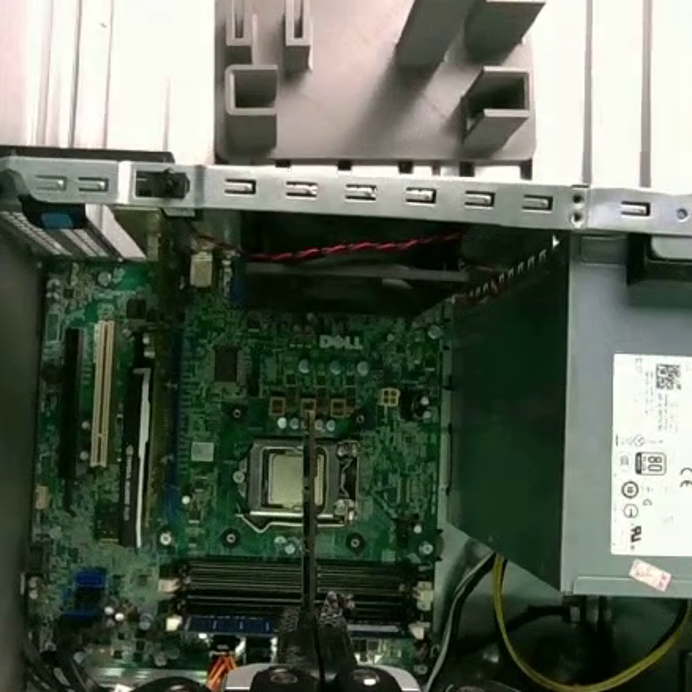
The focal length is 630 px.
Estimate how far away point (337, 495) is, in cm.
37.8
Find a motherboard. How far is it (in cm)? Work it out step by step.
Location: (185, 398)
Edges: (37, 459), (441, 482)
Apparent size = √((441 - 37)² + (482 - 459)²) = 405 px
True size ≈ 24.5 cm
Depth = focal length · true size / apparent size = 630 · 24.5 / 405 = 38.1 cm
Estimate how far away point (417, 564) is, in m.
0.379
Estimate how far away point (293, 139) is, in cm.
39.7
